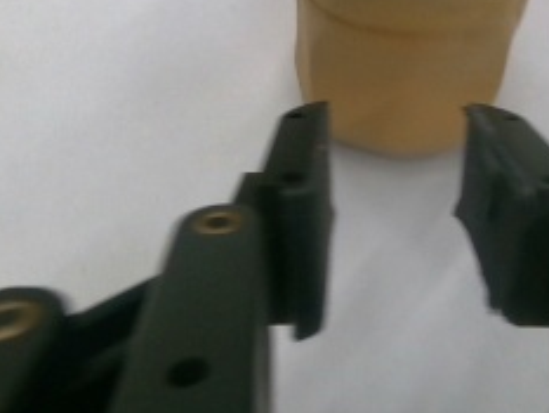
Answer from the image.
Need depth of point (x=354, y=173) from the camera. Use m. Number only.
Answer: 0.173
For this image, determine the depth of point (x=352, y=230). Use m. Number only.
Answer: 0.165
Find the distance between point (x=446, y=366) and the camera. Use m. Number only.
Answer: 0.145
Which is farther away in this picture, point (x=260, y=265) or point (x=177, y=109)?
Answer: point (x=177, y=109)
quick q: point (x=116, y=324) under 0.05 meters from the cam? (yes/no)
Answer: No.
